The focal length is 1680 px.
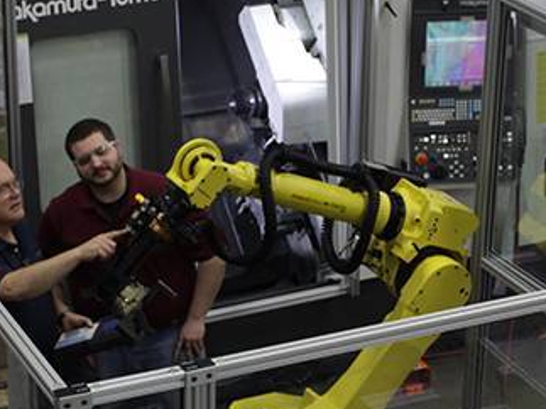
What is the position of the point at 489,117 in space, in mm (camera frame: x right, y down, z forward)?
(774, -311, 5990)

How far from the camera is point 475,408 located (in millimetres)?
4439

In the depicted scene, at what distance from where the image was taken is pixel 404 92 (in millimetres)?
6590

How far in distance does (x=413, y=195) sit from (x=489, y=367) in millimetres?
959

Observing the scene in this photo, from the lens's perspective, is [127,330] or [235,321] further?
[235,321]

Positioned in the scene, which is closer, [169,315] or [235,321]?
[169,315]

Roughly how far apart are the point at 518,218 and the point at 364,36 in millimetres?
981

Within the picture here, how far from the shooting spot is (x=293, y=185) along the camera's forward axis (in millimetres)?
5245

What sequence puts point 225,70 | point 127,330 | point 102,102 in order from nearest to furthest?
point 127,330 < point 102,102 < point 225,70

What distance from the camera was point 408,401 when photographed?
14.2 ft

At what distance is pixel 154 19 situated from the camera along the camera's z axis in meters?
6.24

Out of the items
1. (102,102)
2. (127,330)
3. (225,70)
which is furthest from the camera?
(225,70)

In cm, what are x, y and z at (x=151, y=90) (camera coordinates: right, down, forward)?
(-46, -43, 632)

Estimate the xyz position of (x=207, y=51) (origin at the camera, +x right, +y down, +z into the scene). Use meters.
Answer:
(-0.29, -0.68, 7.50)

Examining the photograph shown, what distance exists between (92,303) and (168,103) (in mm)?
1035

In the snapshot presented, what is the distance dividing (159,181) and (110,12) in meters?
0.89

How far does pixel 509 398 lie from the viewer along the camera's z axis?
15.0 ft

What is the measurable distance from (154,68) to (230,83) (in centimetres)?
113

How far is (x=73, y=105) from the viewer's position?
6239 mm

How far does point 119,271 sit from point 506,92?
1.63 metres

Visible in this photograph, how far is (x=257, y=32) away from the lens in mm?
6823

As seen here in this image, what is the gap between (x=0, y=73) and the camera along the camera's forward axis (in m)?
5.68
